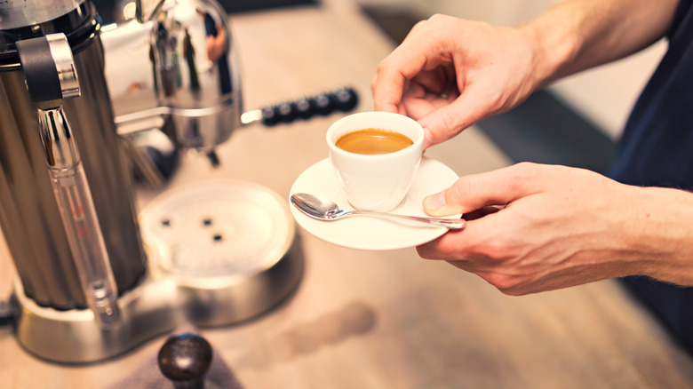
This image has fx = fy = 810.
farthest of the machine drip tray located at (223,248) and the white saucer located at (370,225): The machine drip tray.
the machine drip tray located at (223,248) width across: 14.1 cm.
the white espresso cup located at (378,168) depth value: 51.4 cm.
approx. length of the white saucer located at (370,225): 11.1 cm.
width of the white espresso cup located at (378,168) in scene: 6.4 cm.
